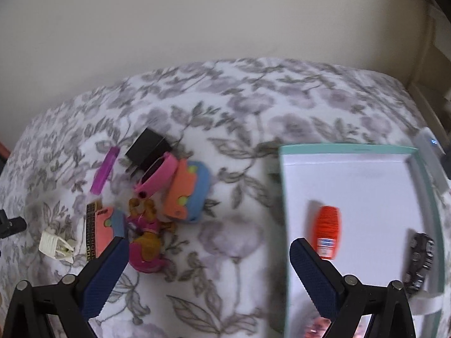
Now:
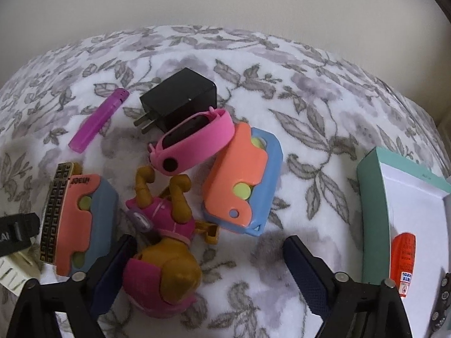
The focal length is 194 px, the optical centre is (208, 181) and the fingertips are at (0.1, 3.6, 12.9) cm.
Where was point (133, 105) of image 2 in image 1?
[124, 157]
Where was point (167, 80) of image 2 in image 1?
[140, 137]
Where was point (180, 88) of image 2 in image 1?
[145, 145]
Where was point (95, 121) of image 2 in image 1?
[103, 172]
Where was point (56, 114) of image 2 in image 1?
[75, 170]
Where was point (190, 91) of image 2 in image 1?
[150, 146]
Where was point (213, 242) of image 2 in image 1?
[174, 230]
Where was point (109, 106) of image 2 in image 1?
[109, 161]
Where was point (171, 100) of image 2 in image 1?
[141, 154]
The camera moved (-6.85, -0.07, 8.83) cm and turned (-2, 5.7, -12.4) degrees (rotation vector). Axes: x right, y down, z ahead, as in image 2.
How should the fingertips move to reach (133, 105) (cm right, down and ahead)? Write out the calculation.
Match in image 1: (124, 157)
Lens distortion: noticeable, but triangulation still works here
With the camera's turn undone = (124, 157) rotated by (2, -5.7, 12.4) degrees = (108, 128)
Shift in x = 108 − 133 = -25 px
Pixels from centre = 108 − 208 = -100 px
Depth = (focal length × move right − pixels from centre × move ahead) ÷ shift = (194 × (-6.85) − (-100) × 8.83) ÷ (-25) = (-1328.9 − (-883)) ÷ (-25) = -445.9 ÷ (-25) = 17.8 cm
Right of the camera ≈ -7.6 cm
Down from the camera ≈ -7.8 cm
Offset = (right, down, depth) − fingertips = (-7.6, -7.8, 17.8) − (0.1, 3.6, 12.9) = (-7.7, -11.4, 4.9) cm
Is that point where the fingertips would close? no
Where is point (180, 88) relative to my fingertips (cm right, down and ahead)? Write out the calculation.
Match in image 1: (145, 145)
Lens distortion: small
With the camera's turn undone = (145, 145) rotated by (2, -5.7, 12.4) degrees = (133, 121)
Shift in x = 133 − 180 = -47 px
Pixels from centre = 133 − 208 = -75 px
Depth = (focal length × move right − pixels from centre × move ahead) ÷ shift = (194 × (-6.85) − (-75) × 8.83) ÷ (-47) = (-1328.9 − (-662.25)) ÷ (-47) = -666.65 ÷ (-47) = 14.2 cm
Right of the camera ≈ -2.2 cm
Down from the camera ≈ -7.4 cm
Offset = (right, down, depth) − fingertips = (-2.2, -7.4, 14.2) − (0.1, 3.6, 12.9) = (-2.3, -11.0, 1.3) cm
Is that point where the fingertips would close? no
